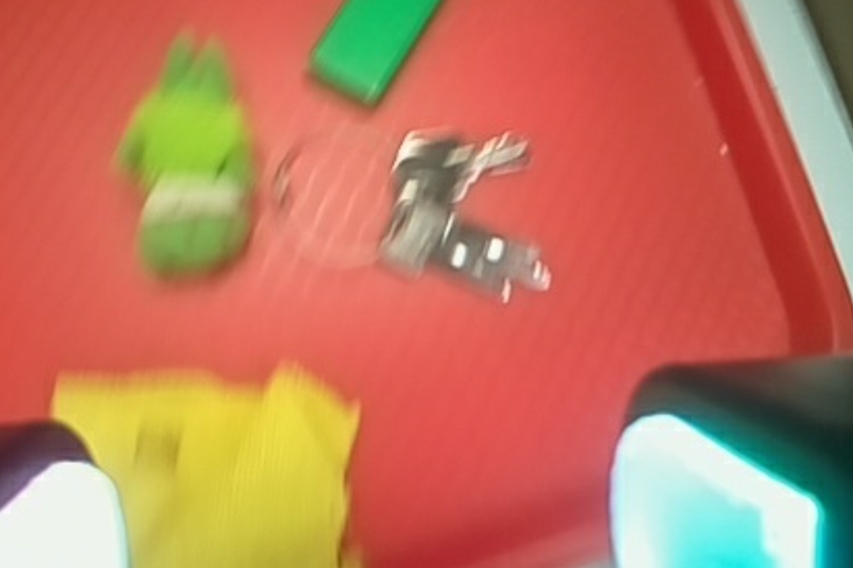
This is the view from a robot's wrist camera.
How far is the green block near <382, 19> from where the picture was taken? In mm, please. Close to 251 millimeters.
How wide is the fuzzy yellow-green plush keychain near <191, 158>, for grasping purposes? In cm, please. 4.3 centimeters
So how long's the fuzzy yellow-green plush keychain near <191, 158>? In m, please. Maybe 0.072 meters.
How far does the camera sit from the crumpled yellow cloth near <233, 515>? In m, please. Maybe 0.222 meters.
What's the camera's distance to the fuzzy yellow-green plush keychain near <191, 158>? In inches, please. Estimated at 8.7 inches.
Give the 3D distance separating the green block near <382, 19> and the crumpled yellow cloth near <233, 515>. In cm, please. roughly 18.0 centimeters
